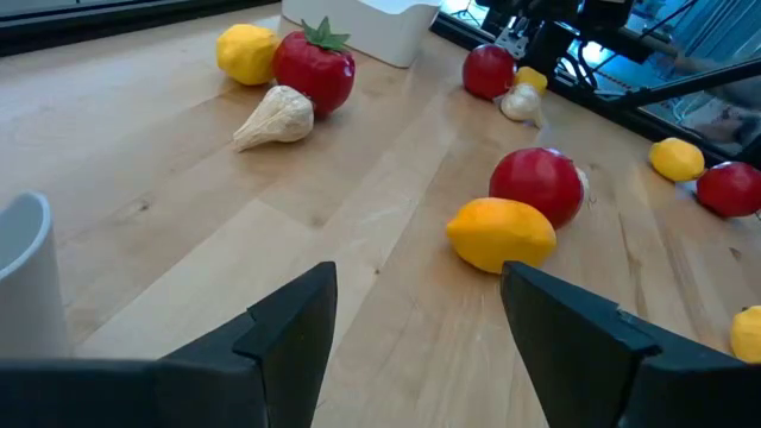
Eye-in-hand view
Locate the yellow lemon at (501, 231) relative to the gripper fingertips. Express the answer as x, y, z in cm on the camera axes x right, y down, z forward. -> (6.3, -1.1, 13.1)
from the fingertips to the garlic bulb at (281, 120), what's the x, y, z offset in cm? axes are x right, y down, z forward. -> (-8.3, -8.9, 16.6)
